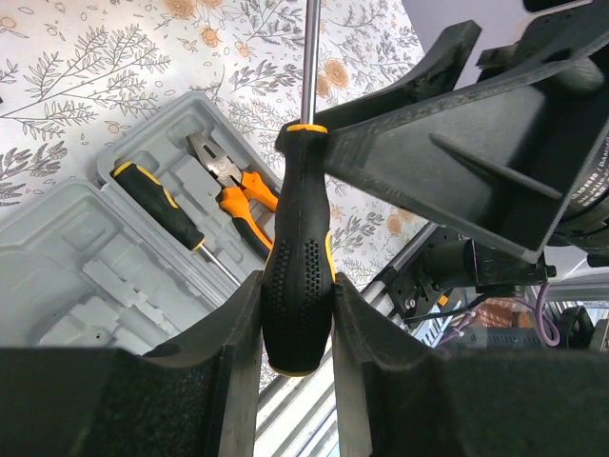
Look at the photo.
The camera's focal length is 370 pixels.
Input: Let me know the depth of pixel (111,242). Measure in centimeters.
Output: Around 27.3 centimeters.
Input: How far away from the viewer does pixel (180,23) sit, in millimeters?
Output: Around 350 millimeters.
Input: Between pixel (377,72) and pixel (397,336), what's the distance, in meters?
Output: Around 0.521 meters.
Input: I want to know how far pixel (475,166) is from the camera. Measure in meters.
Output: Around 0.124 meters.
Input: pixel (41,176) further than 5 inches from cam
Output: Yes.
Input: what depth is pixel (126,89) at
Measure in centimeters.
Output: Around 30.8 centimeters.
